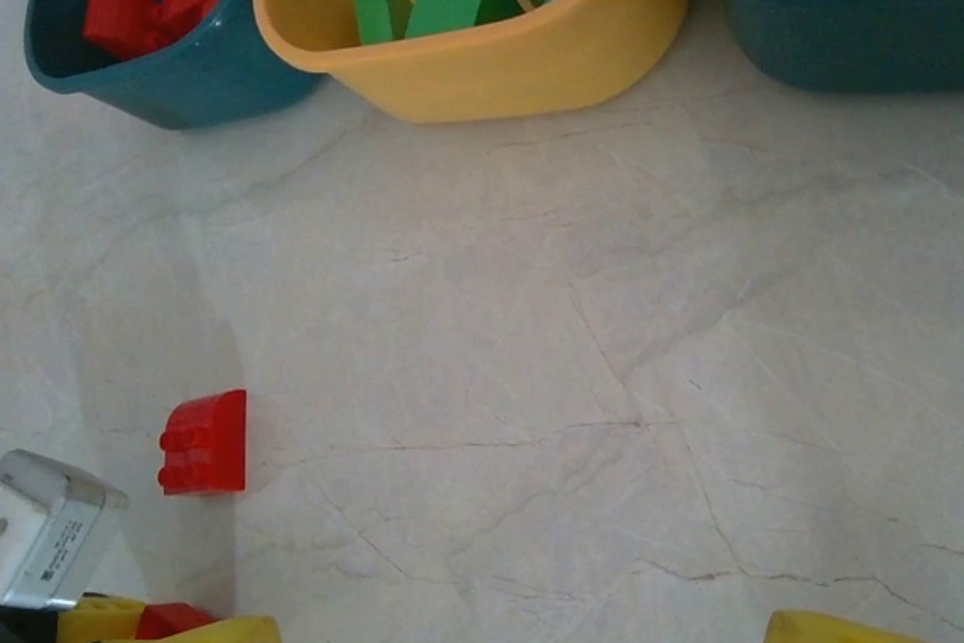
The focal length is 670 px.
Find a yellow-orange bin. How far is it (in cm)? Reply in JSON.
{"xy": [576, 51], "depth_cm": 20.7}
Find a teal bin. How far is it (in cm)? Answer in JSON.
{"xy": [216, 76], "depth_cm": 28.6}
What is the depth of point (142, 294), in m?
0.360
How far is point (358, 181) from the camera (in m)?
0.300
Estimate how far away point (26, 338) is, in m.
0.407
